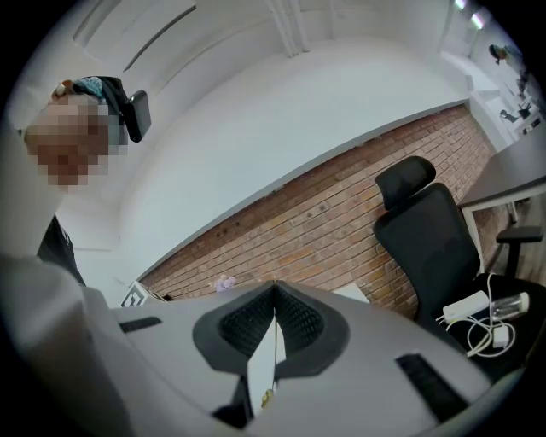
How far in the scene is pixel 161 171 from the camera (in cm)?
116.6

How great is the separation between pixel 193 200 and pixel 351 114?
1.233 m

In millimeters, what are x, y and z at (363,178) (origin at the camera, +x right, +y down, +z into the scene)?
(539, -239, 670)

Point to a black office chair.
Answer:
(426, 231)

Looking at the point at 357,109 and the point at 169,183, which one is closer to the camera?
the point at 357,109

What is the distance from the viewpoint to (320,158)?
0.657m

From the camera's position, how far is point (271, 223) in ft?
2.670

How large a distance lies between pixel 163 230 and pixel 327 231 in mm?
1375

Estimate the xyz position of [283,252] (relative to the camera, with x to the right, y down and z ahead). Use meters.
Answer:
(0.056, 0.204, 0.764)

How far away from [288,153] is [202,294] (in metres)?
1.255

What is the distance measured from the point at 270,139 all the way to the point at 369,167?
644mm

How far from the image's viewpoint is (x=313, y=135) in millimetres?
655

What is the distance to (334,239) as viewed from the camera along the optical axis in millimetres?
683

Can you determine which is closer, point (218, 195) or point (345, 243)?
point (345, 243)

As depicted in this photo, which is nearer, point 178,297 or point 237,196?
point 237,196

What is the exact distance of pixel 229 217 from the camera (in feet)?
2.813

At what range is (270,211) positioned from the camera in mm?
827

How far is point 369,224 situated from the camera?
631 mm
